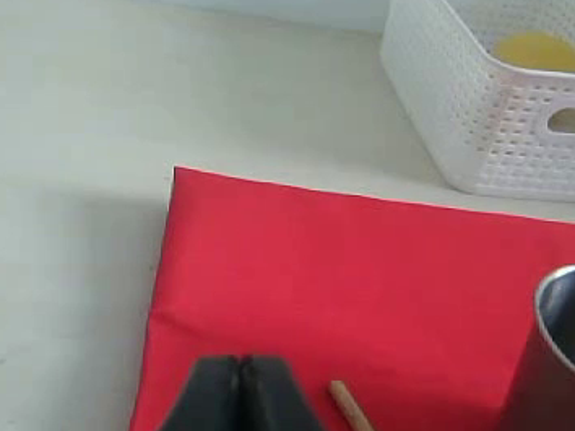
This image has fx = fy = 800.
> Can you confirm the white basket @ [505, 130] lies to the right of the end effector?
yep
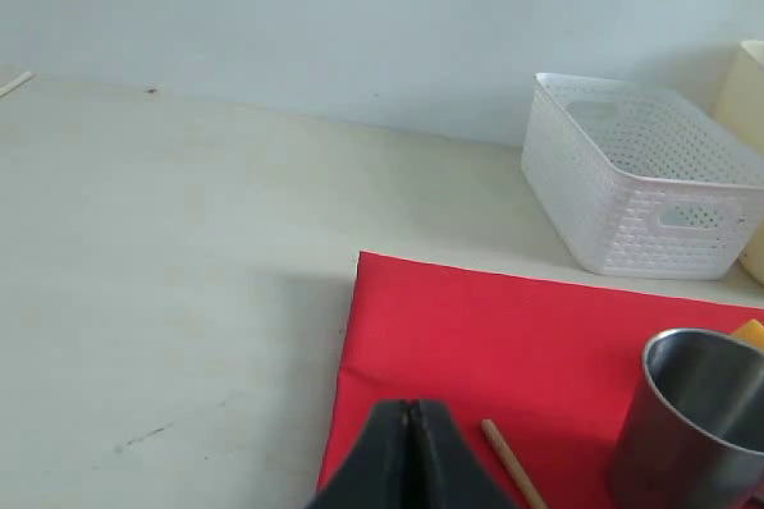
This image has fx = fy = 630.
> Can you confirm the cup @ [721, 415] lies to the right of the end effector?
yep
